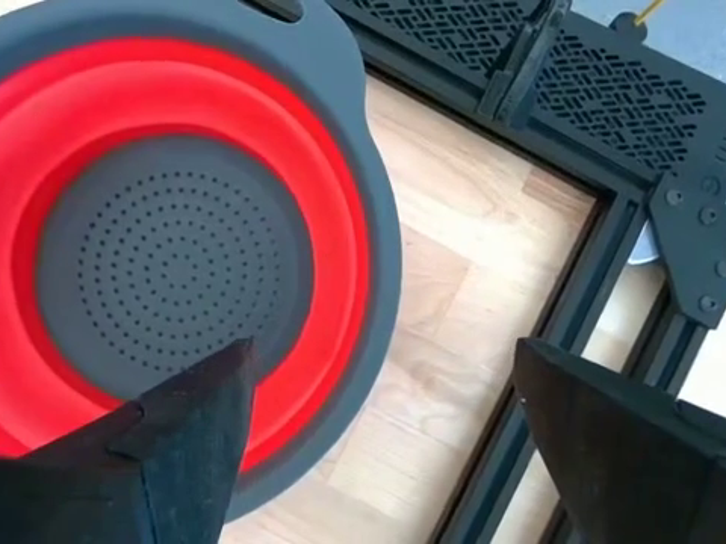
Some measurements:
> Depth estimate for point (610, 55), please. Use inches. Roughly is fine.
10 in
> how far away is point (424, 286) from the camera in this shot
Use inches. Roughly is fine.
10 in
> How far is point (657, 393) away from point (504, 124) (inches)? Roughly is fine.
8 in
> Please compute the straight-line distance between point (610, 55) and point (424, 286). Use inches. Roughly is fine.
6 in
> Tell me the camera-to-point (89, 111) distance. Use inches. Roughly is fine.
8 in
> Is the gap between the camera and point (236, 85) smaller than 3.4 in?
no
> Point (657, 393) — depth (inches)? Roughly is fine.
3 in
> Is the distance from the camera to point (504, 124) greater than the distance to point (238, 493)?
yes
